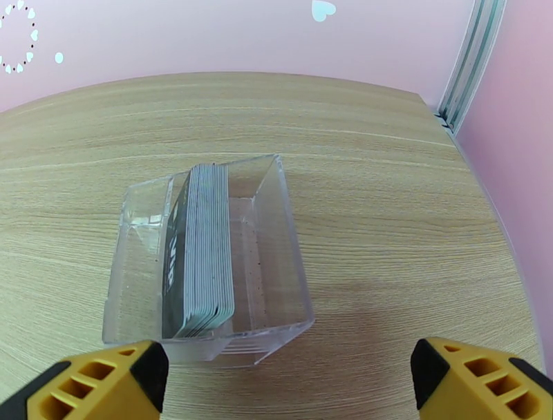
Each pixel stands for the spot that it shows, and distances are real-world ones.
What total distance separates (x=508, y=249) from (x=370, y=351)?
0.190m

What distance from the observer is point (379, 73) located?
38.7 cm

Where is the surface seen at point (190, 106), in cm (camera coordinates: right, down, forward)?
(-11.5, -13.1, 31.5)

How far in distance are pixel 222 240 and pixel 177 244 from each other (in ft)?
0.075

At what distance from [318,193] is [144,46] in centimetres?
34.6

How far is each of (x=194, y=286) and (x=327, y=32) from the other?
0.376m

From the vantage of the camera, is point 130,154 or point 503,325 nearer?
point 503,325

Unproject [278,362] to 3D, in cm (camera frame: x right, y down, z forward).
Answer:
(-0.5, 8.5, 15.5)

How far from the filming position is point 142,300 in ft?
0.552

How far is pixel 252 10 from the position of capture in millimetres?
313

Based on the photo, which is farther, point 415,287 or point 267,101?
point 267,101

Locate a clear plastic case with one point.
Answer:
[273, 235]

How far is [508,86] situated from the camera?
0.908 ft

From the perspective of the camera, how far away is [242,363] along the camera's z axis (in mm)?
152

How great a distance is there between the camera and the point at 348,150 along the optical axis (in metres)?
0.287

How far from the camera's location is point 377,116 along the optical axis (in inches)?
13.34

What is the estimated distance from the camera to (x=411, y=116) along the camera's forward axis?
1.160ft

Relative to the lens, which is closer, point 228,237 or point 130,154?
point 228,237
